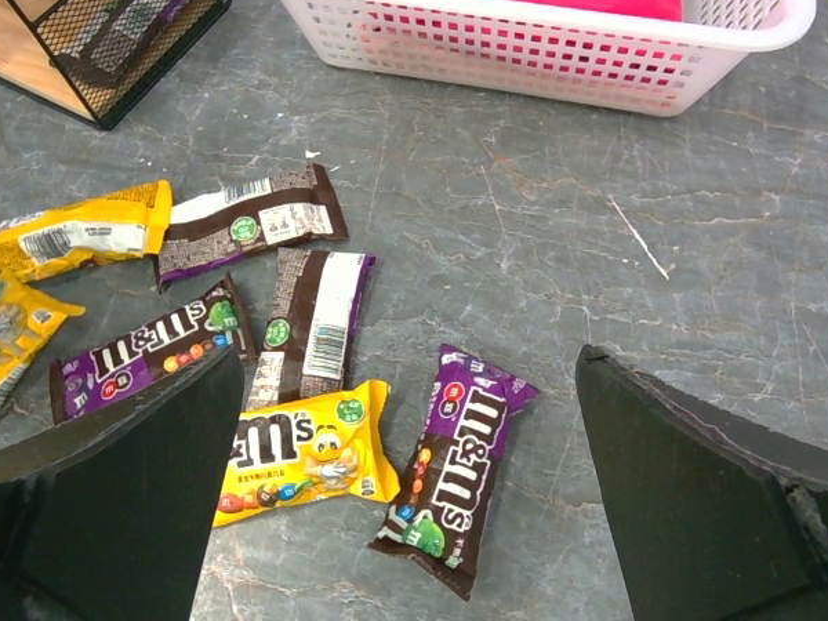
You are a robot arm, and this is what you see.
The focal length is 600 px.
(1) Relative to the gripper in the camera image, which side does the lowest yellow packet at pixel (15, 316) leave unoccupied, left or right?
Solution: Right
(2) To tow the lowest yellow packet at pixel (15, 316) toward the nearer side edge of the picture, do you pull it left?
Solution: Yes
